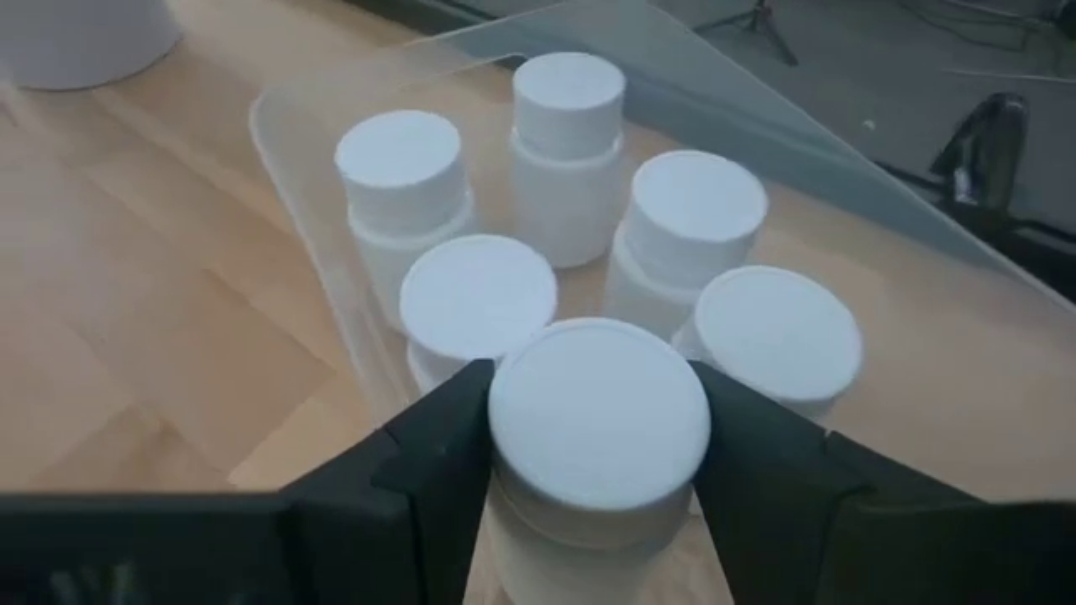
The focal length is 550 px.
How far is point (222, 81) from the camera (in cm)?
30.2
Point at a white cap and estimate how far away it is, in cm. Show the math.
Position in the image: (565, 83)
Edge pixels: (515, 105), (621, 105)
Size in pixels = 621 - 515 = 106 px
Physical size ≈ 3.4 cm
Distance = focal length * physical size / size in pixels = 550 * 3.4 / 106 = 17.6 cm
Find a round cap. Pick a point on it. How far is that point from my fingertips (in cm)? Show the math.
Where the fingertips would meet: at (589, 394), depth ≈ 10.9 cm
Round cap: at (397, 152), depth ≈ 15.6 cm
Forward = object depth - fingertip depth = 15.6 - 10.9 = 4.7 cm
Right of the fingertips ≈ -5.0 cm
Down from the fingertips ≈ -6.1 cm
Straight-line distance = sqrt(forward^2 + right^2 + down^2) = sqrt(4.7^2 + (-5.0)^2 + (-6.1)^2) = 9.2 cm
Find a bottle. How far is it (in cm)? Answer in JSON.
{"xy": [565, 140], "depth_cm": 17.4}
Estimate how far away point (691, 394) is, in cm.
8.8
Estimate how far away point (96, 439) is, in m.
0.177
